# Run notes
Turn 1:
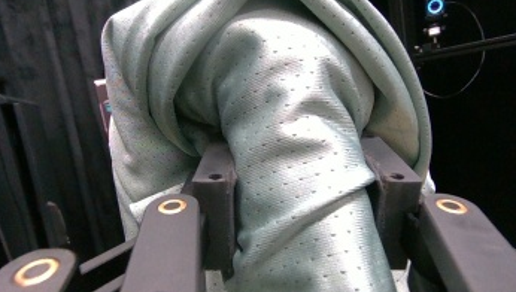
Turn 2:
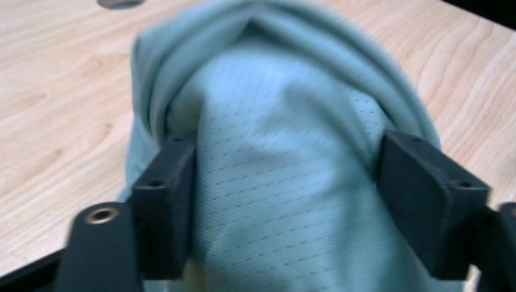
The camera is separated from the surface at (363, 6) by 12.7 inches.
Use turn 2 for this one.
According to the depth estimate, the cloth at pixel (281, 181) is 3.3 inches from the camera.
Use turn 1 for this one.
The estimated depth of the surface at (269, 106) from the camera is 3.2 inches.
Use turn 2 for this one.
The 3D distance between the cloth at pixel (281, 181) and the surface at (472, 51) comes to 11.2 inches.
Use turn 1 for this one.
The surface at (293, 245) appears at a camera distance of 2.9 inches.
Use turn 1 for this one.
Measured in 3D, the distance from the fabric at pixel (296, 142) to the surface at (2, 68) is 80.6 inches.
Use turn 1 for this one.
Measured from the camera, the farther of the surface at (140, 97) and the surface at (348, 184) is the surface at (140, 97).
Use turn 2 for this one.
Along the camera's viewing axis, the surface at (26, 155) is 7.8 inches out.
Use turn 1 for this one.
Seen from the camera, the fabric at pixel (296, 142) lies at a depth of 3.1 inches.
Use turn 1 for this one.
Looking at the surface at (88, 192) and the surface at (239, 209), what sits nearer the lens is the surface at (239, 209).
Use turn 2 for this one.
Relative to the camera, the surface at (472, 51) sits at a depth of 11.0 inches.
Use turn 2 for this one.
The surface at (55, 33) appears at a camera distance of 11.0 inches.
